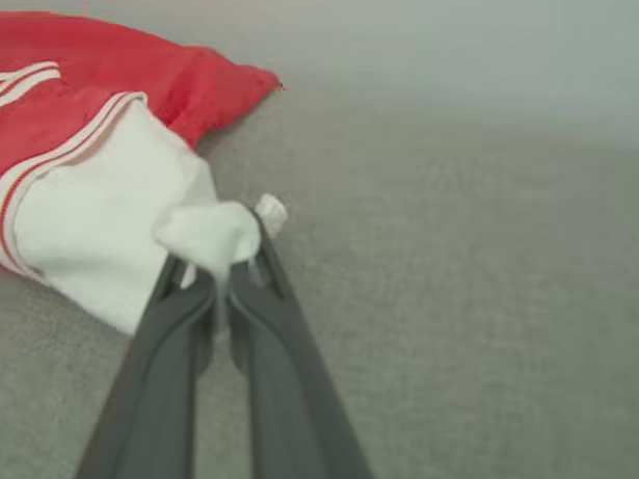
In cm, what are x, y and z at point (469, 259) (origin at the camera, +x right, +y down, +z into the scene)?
(6.2, 0.7, 23.5)

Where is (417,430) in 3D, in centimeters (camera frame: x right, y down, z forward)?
(3.1, 6.3, 18.5)

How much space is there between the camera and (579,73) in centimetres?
45.7

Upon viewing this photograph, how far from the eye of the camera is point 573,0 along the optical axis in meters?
0.41

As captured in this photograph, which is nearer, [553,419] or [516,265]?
[553,419]

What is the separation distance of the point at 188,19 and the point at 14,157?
320 millimetres

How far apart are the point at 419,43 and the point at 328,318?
32.2cm

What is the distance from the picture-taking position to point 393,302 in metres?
0.21

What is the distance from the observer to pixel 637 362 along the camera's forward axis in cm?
22.0

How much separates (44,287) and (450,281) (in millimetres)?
164

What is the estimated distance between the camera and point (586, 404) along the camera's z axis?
0.20 metres

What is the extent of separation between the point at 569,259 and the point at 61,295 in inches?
8.50

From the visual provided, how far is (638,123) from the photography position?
0.49 meters

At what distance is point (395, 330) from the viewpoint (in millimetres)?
206

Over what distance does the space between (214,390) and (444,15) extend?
365mm

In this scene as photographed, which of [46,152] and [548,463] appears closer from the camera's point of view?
[46,152]

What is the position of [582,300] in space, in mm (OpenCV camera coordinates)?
(105, 24, 234)

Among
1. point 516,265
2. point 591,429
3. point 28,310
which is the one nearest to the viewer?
point 28,310

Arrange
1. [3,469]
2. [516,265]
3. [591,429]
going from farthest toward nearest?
1. [516,265]
2. [591,429]
3. [3,469]

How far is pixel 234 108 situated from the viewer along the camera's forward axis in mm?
272

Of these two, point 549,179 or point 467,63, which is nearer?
point 549,179

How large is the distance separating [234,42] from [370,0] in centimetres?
12.4

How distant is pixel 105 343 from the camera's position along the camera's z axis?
0.18 metres
